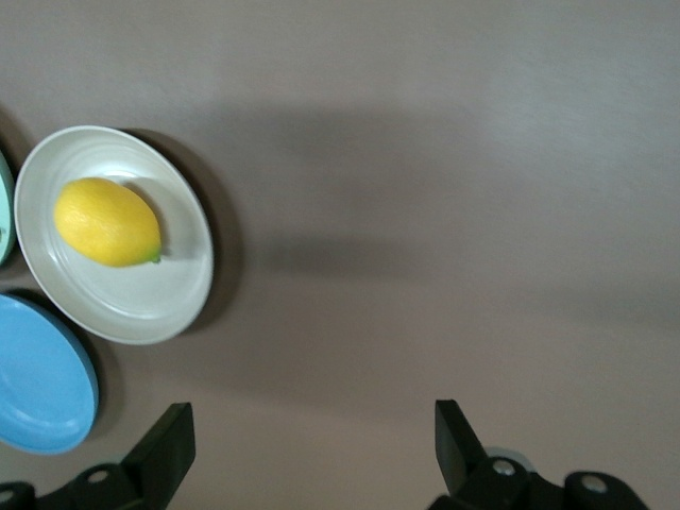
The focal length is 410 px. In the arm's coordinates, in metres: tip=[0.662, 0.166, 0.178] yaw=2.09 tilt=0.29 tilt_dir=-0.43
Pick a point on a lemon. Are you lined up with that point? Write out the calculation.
Lemon: pixel (107, 221)
Going straight down, the gripper lands at: (380, 268)
Gap right in the image ≈ -0.204 m
Gap up in the image ≈ 0.043 m
Image right, in the arm's axes = (cos(yaw), sin(yaw)) = (cos(2.09), sin(2.09)) = (-0.496, 0.868)
Image up, in the arm's axes = (-sin(yaw), cos(yaw)) = (-0.868, -0.496)
Move = gap right × image right + gap up × image up = -0.204 × (-0.496, 0.868) + 0.043 × (-0.868, -0.496) = (0.064, -0.198) m
Goal = tip + move = (0.662, 0.166) + (0.064, -0.198) = (0.726, -0.032) m
Distance to move = √(0.064² + (-0.198)²) = 0.208 m
Lined up (within 0.02 m)? 0.208 ≥ 0.02, so no
